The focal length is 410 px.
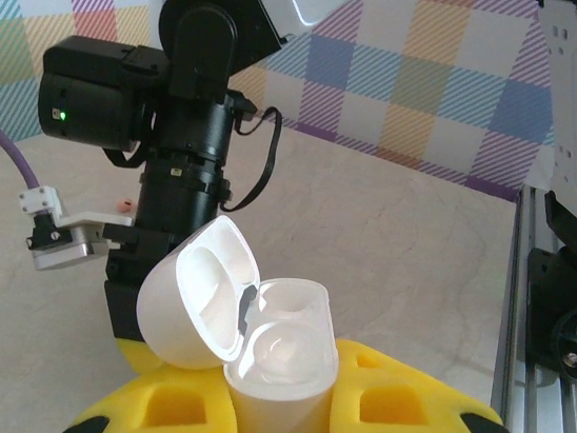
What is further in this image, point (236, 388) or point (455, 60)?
point (455, 60)

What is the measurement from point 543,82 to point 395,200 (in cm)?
30.3

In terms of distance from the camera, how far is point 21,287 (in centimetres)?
38.9

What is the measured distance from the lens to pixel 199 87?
0.810 ft

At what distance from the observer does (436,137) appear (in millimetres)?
757

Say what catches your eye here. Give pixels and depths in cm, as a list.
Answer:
- open white charging case (263, 350): 8.0 cm

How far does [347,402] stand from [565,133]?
0.36m

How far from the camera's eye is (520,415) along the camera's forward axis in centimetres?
35.0

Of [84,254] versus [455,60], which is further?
[455,60]

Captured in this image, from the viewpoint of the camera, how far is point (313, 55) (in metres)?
0.80

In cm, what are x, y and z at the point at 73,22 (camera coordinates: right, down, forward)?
(-35.5, -32.0, 66.6)

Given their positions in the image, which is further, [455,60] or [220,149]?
[455,60]

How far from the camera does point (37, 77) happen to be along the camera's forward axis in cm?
64.3

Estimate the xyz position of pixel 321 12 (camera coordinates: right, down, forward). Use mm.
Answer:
(20, -121, 244)

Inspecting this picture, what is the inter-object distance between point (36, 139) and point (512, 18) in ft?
2.48

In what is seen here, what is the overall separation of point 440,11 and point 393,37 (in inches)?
3.31

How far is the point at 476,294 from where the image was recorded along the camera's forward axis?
0.47 metres

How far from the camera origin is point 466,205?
2.082ft
